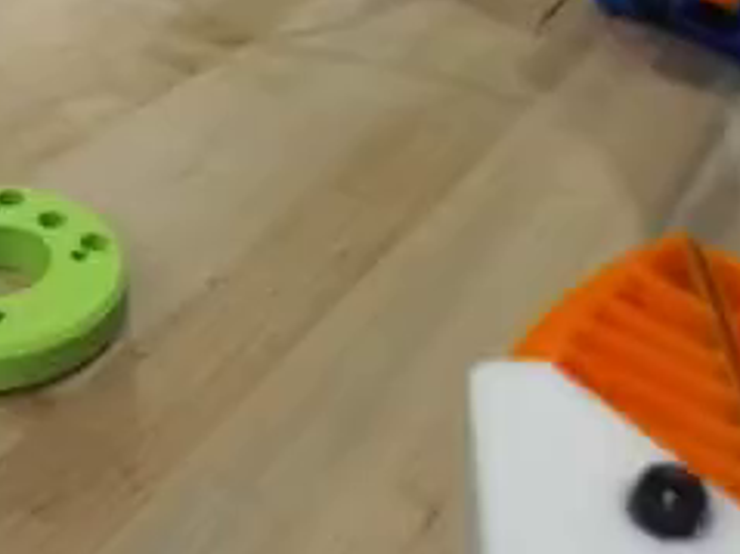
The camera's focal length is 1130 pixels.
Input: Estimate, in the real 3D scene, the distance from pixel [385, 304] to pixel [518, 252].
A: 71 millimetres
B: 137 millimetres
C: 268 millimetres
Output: A
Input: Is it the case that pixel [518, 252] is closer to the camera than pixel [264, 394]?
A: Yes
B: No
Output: B
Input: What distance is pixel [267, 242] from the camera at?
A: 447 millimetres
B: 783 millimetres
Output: A
